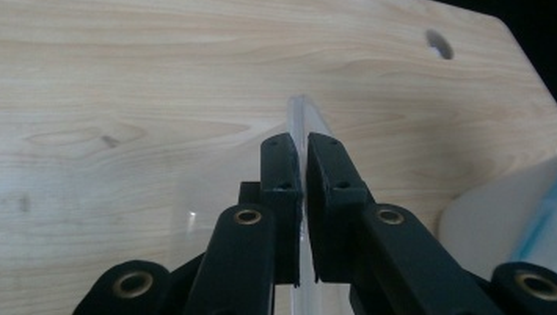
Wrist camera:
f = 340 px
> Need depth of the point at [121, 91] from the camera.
approximately 210 millimetres
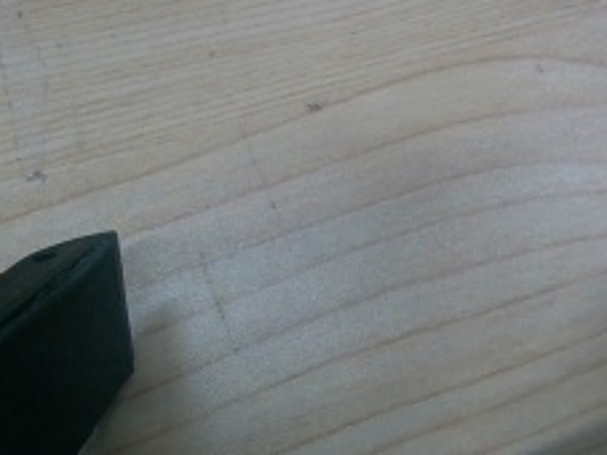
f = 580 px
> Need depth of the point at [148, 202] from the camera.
approximately 113 millimetres
